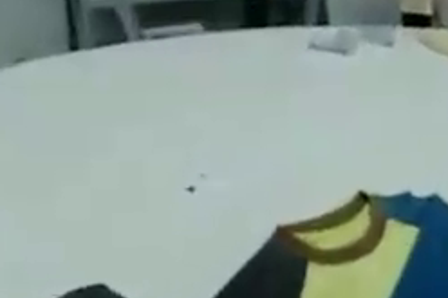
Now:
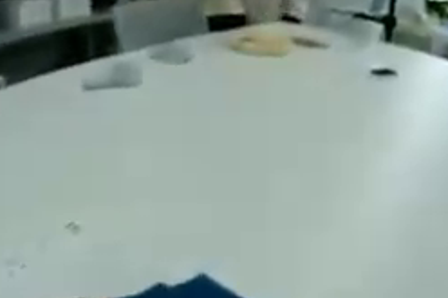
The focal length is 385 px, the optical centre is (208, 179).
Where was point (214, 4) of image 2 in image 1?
[410, 2]
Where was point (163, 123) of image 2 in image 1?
[384, 89]
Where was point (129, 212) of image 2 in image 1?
[372, 142]
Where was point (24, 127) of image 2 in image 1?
[263, 64]
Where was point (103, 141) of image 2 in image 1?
[338, 90]
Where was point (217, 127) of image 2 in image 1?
[426, 102]
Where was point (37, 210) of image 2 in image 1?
[296, 124]
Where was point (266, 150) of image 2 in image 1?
out of view
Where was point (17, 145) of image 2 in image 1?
[261, 76]
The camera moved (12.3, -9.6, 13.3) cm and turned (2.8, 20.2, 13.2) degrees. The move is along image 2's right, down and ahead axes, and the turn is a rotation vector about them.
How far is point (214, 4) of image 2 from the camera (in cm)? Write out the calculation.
Same point in image 1: (410, 2)
Lens distortion: too large to triangulate
Depth ≈ 142.2 cm
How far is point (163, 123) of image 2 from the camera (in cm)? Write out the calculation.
Same point in image 1: (384, 89)
Lens distortion: too large to triangulate
Depth ≈ 66.1 cm
